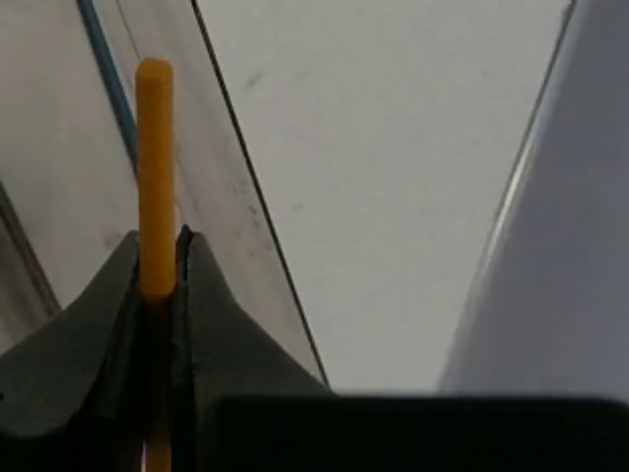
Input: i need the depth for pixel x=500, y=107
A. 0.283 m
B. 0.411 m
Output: B
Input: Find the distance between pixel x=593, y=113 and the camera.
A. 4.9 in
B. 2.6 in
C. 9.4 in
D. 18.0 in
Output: D
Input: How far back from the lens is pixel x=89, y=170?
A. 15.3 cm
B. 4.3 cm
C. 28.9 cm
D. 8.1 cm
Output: C
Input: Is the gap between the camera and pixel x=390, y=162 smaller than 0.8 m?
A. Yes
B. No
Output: A
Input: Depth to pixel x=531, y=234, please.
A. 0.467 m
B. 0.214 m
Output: A
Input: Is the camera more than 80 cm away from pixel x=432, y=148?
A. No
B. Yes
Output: A
